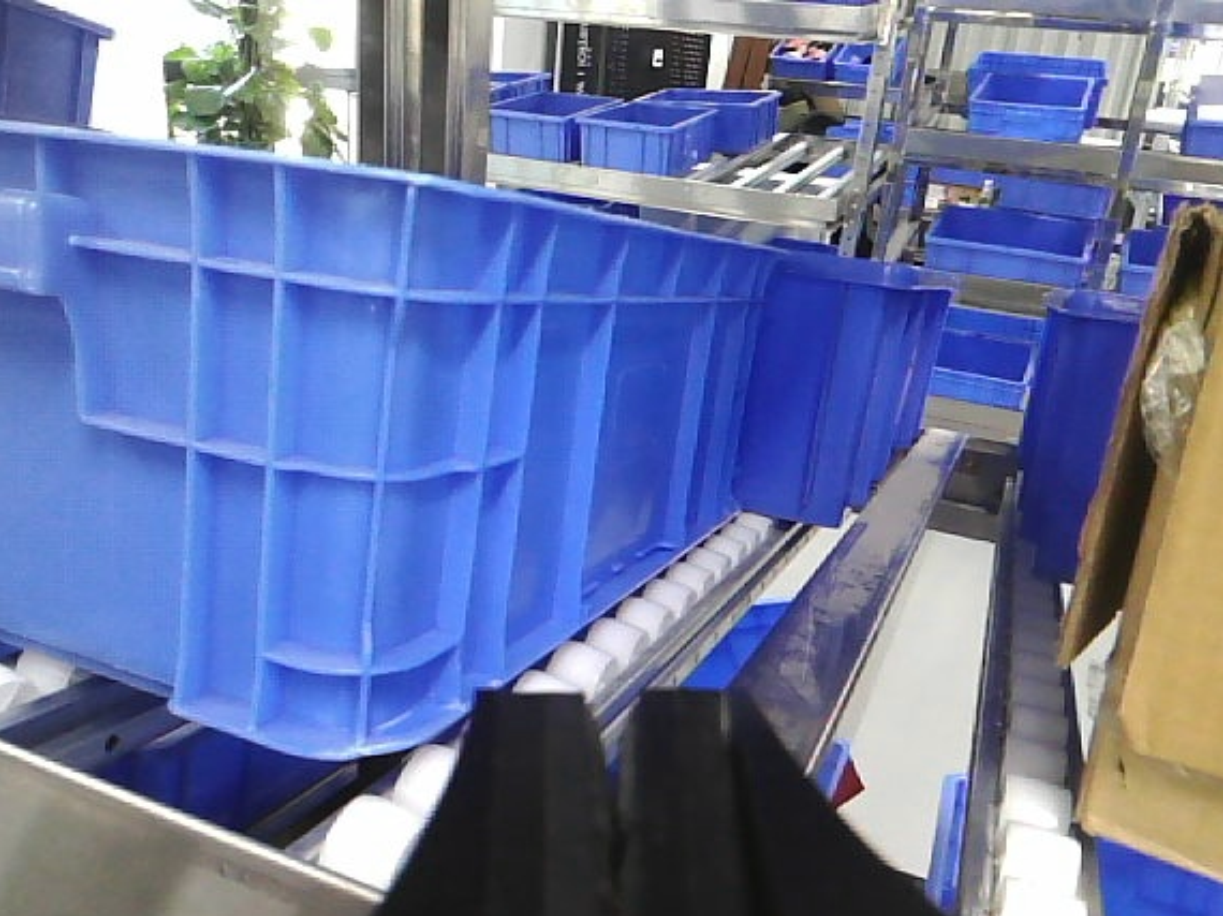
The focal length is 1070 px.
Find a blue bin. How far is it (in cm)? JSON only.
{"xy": [1091, 327], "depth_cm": 61.0}
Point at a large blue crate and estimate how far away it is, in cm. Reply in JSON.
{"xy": [299, 440], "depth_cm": 29.7}
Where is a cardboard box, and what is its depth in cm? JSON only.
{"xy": [1191, 781], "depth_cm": 33.2}
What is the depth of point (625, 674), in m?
0.452
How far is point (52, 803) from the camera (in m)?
0.252
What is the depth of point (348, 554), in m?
0.302
